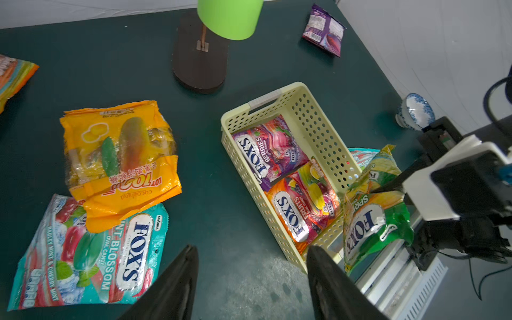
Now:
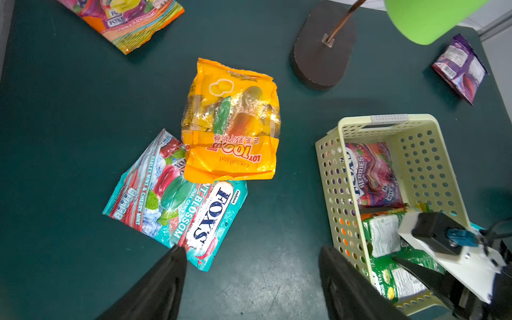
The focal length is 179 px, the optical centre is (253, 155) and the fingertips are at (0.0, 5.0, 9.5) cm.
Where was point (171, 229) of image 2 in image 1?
[96, 285]
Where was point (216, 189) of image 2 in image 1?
[132, 225]
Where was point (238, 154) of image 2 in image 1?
[137, 185]
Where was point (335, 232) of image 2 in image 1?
[260, 207]
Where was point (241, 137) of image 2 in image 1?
[139, 168]
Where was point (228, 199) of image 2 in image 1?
[149, 228]
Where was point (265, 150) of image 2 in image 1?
[164, 170]
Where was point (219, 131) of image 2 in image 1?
[113, 172]
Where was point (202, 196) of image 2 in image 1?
[118, 239]
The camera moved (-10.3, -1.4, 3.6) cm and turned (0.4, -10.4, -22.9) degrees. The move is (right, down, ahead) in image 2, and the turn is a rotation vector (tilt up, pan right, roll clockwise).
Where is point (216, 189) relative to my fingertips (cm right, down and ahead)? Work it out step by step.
Same point in image 1: (132, 225)
Lens distortion: small
With the camera's turn undone = (132, 225) rotated by (-0.4, 10.4, 22.9) degrees = (158, 178)
Shift in x = 158 − 216 = -58 px
Pixels from centre = 158 − 253 = -95 px
Depth = (focal length × move right − pixels from centre × move ahead) ÷ shift = (179 × (-10.3) − (-95) × 3.6) ÷ (-58) = (-1843.7 − (-342)) ÷ (-58) = -1501.7 ÷ (-58) = 25.9 cm
Right of the camera ≈ -5.3 cm
Down from the camera ≈ 4.6 cm
Offset = (right, down, depth) − fingertips = (-5.3, 4.6, 25.9) − (0.0, 5.0, 9.5) = (-5.3, -0.4, 16.4) cm
Between the fingers? no
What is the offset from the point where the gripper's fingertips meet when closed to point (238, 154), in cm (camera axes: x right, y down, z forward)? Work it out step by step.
Same point in image 1: (137, 185)
Lens distortion: small
With the camera's turn undone = (137, 185) rotated by (-0.4, 10.4, 22.9) degrees = (176, 146)
Shift in x = 176 − 238 = -62 px
Pixels from centre = 176 − 253 = -77 px
Depth = (focal length × move right − pixels from centre × move ahead) ÷ shift = (179 × (-10.3) − (-77) × 3.6) ÷ (-62) = (-1843.7 − (-277.2)) ÷ (-62) = -1566.5 ÷ (-62) = 25.3 cm
Right of the camera = (x − centre x) × depth ÷ focal length = (238 − 253) × 25.3 ÷ 179 = -2.1 cm
Down from the camera = (y − centre y) × depth ÷ focal length = (154 − 155) × 25.3 ÷ 179 = -0.1 cm
Offset = (right, down, depth) − fingertips = (-2.1, -0.1, 25.3) − (0.0, 5.0, 9.5) = (-2.1, -5.1, 15.8) cm
Between the fingers? no
